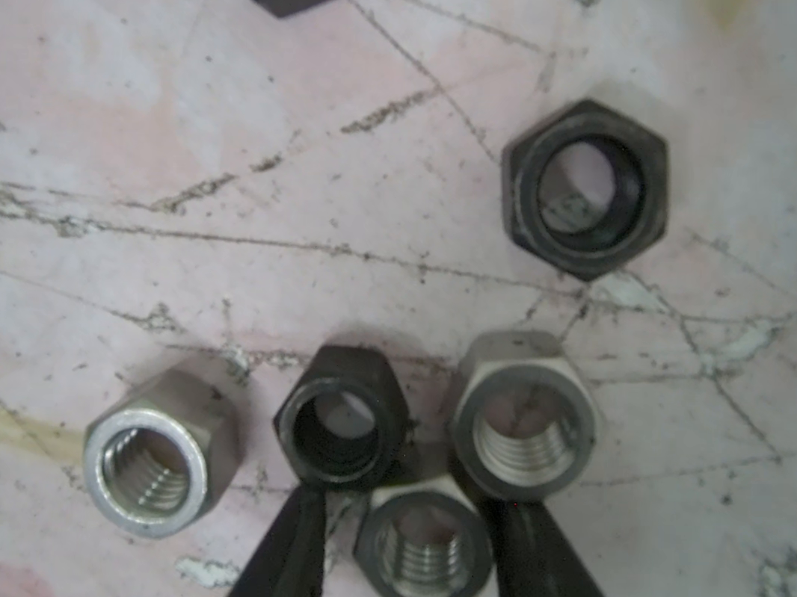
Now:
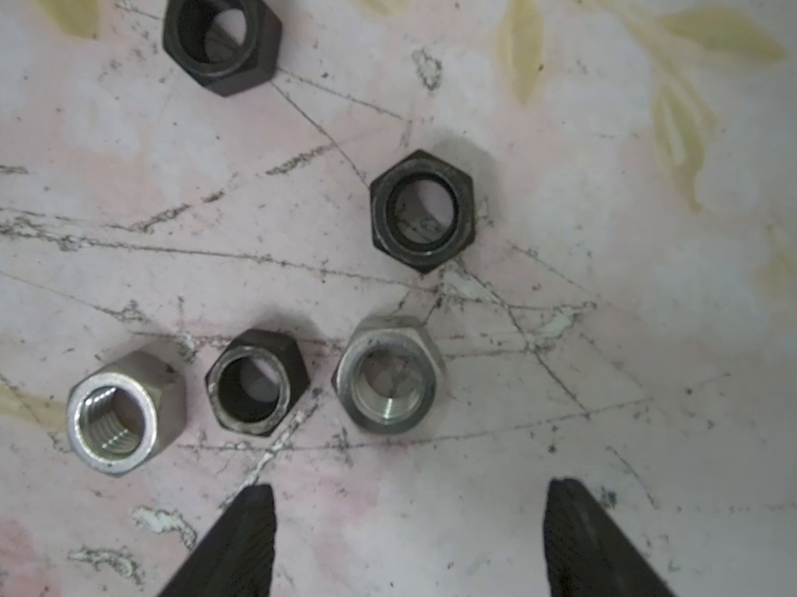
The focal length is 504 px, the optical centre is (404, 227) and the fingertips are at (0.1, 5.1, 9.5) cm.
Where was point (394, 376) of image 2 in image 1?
[518, 405]
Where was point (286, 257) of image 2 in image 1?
[371, 248]
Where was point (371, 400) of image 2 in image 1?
[495, 445]
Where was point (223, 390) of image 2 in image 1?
[298, 434]
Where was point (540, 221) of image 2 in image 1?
[735, 200]
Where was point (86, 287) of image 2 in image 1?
[98, 285]
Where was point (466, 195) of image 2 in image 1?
[659, 170]
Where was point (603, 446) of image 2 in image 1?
[796, 498]
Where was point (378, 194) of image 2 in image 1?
[525, 167]
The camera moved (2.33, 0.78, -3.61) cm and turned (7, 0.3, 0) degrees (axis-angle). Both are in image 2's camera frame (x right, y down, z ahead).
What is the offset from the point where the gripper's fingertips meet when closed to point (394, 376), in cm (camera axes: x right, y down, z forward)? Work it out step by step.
Match in image 1: (518, 405)
Lens distortion: small
Without the rotation = (518, 405) rotated by (-7, -0.3, 0) degrees = (521, 477)
Shift in x = 521 - 394 = 127 px
Pixels from centre = 521 - 404 = 117 px
Depth = (focal length * move right - pixels from centre * move ahead) / shift = (504 * 2.33 - 117 * (-3.61)) / 127 = (1174.32 - (-422.37)) / 127 = 1596.69 / 127 = 12.6 cm
Right of the camera ≈ -0.3 cm
Down from the camera ≈ 3.4 cm
From the fingertips = (right, down, depth) - fingertips = (-0.3, 3.4, 12.6) - (0.1, 5.1, 9.5) = (-0.4, -1.7, 3.1) cm
Would closing now pinch that exact spot? no
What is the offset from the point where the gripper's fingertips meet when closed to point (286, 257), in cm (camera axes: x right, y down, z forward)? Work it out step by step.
Match in image 1: (371, 248)
Lens distortion: small
Without the rotation = (371, 248) rotated by (-7, -0.3, 0) degrees = (368, 310)
Shift in x = 368 - 286 = 82 px
Pixels from centre = 368 - 404 = -36 px
Depth = (focal length * move right - pixels from centre * move ahead) / shift = (504 * 2.33 - (-36) * (-3.61)) / 82 = (1174.32 - 129.96) / 82 = 1044.36 / 82 = 12.7 cm
Right of the camera = (x - centre x) * depth / focal length = (286 - 404) * 12.7 / 504 = -3.0 cm
Down from the camera = (y - centre y) * depth / focal length = (257 - 227) * 12.7 / 504 = 0.8 cm
From the fingertips = (right, down, depth) - fingertips = (-3.0, 0.8, 12.7) - (0.1, 5.1, 9.5) = (-3.1, -4.3, 3.2) cm
Would closing now pinch that exact spot? no
